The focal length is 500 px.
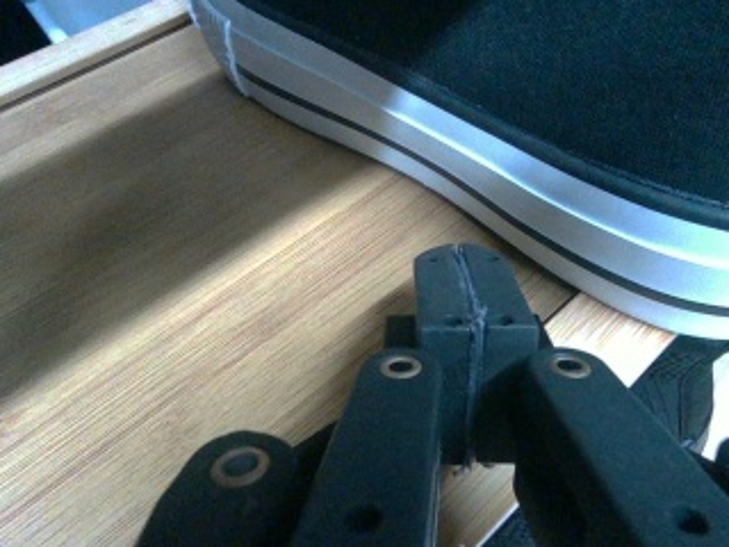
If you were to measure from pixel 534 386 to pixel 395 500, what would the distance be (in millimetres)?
27

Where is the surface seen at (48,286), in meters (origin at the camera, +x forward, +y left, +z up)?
(0.140, 0.084, -0.003)

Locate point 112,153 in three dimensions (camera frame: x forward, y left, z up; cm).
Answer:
(16.6, 8.0, 3.8)

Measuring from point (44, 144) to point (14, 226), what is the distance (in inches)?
1.38

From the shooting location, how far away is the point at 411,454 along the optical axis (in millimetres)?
55

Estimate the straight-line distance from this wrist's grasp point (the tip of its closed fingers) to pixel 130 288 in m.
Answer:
0.08

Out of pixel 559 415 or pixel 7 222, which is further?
pixel 7 222

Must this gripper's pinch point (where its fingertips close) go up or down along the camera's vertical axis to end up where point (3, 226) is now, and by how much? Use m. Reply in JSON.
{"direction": "up", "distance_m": 0.021}

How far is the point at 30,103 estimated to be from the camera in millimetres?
188

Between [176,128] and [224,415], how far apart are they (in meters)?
0.10

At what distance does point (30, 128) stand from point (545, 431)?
0.634 ft

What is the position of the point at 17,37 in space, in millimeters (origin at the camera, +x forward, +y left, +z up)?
(1332, 874, 597)

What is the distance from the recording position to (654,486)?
4.8cm

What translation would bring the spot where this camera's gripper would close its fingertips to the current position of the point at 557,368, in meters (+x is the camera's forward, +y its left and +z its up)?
(-0.044, -0.007, -0.006)

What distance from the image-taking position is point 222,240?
13.9cm

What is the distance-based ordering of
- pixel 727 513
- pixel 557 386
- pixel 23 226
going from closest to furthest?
pixel 727 513 → pixel 557 386 → pixel 23 226

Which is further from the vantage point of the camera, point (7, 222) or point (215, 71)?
point (215, 71)

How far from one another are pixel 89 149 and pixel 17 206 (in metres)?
0.03

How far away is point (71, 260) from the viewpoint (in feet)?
0.47

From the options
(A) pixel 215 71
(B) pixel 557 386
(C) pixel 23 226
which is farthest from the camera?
(A) pixel 215 71

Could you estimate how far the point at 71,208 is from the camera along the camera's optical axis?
0.509 ft

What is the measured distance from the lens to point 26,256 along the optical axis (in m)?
0.15

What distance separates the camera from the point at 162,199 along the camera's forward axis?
15.2cm

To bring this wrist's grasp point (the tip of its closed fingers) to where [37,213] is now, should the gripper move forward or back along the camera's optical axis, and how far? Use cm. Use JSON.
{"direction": "forward", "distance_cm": 4.4}

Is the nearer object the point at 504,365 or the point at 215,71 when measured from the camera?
the point at 504,365

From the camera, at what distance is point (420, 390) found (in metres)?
0.07

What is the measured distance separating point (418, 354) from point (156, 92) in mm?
156
